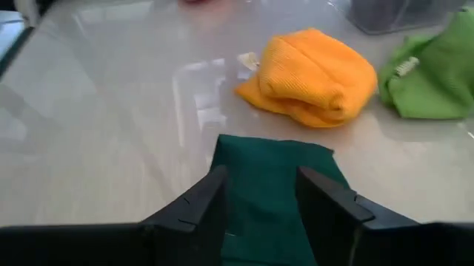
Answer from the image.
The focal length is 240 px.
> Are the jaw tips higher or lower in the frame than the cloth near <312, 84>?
Lower.
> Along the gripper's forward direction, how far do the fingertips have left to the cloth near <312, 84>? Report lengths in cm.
12.2 cm.
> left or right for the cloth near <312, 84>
Right.
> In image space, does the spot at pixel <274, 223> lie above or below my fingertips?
Below.
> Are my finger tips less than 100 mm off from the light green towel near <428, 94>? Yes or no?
No.
